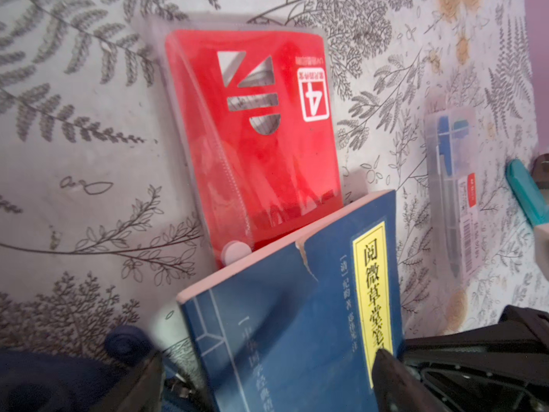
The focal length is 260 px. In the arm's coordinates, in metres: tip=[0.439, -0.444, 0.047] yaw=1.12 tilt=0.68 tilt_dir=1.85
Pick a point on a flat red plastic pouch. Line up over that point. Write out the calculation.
Flat red plastic pouch: at (262, 131)
Going straight down, the gripper lands at: (259, 355)
Error right in the picture ≈ 0.012 m
Error up in the picture ≈ 0.085 m
Picture right, in the arm's axes = (cos(yaw), sin(yaw)) = (cos(1.12), sin(1.12)) = (0.436, 0.900)
Picture up, in the arm's axes = (-sin(yaw), cos(yaw)) = (-0.900, 0.436)
Move = error right × picture right + error up × picture up = 0.012 × (0.436, 0.900) + 0.085 × (-0.900, 0.436) = (-0.071, 0.048) m
New position = tip + move = (0.439, -0.444) + (-0.071, 0.048) = (0.368, -0.396) m
Length of the move = √((-0.071)² + 0.048²) = 0.086 m
Lined up before moving (within 0.02 m)? 0.086 ≥ 0.02, so no
